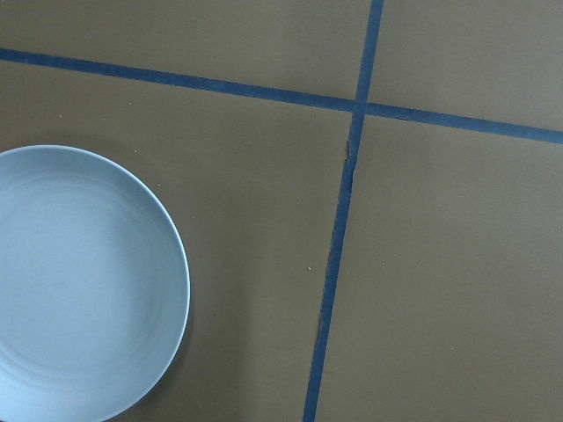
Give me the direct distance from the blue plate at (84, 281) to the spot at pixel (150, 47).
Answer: approximately 8.0 inches
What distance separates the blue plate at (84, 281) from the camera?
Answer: approximately 13.3 inches
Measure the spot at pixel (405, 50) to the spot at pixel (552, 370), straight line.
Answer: approximately 11.7 inches
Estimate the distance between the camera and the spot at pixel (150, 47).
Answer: approximately 13.4 inches
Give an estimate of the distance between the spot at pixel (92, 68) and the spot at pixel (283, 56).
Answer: approximately 6.3 inches
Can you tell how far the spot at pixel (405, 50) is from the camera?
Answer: approximately 13.3 inches
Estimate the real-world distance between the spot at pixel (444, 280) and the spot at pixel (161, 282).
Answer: approximately 9.3 inches
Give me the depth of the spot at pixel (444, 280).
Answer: approximately 13.4 inches
